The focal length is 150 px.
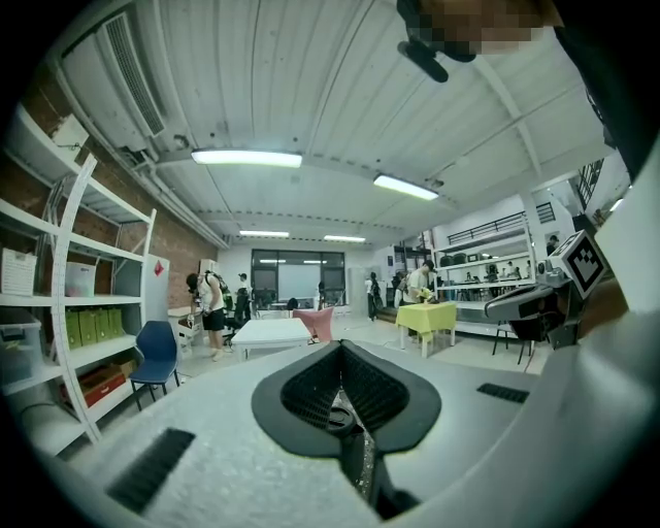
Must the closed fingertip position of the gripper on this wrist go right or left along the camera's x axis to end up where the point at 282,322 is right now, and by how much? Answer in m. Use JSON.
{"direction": "left", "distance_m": 0.593}

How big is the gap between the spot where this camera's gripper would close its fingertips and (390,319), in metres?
4.72

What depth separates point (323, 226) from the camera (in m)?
3.84

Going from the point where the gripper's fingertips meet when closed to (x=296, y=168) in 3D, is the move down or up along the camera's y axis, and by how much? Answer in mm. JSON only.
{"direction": "up", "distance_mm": 1458}

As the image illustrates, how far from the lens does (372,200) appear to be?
9.697 feet

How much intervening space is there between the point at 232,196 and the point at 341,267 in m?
4.05

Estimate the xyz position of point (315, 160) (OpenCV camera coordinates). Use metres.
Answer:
(-0.274, -1.361, 1.801)

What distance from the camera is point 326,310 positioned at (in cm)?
221.8

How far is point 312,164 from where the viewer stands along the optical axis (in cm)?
178.3

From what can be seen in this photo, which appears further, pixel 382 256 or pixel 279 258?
pixel 382 256

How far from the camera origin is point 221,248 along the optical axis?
4343 mm

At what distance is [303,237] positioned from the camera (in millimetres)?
5030

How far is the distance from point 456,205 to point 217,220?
5.40 meters

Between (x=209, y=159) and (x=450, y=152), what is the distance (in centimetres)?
292.8

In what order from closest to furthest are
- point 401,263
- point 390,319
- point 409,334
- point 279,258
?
point 409,334, point 390,319, point 279,258, point 401,263

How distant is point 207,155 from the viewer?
43.88 inches

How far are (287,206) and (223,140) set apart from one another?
184.3cm

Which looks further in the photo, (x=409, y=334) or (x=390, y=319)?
(x=390, y=319)

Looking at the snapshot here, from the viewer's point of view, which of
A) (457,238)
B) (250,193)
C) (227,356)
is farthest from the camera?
(457,238)

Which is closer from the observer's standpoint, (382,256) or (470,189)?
(470,189)

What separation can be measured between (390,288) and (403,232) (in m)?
2.19

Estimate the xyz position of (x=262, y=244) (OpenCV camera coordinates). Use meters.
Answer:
(-2.429, -0.652, 4.843)

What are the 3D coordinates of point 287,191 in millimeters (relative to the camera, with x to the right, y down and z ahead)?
(-872, -1313, 2567)

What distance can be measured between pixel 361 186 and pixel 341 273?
3541mm

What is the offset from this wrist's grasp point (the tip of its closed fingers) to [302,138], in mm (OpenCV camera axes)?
(-402, -1542, 1415)

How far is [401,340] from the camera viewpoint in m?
2.41

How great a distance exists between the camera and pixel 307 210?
3349 millimetres
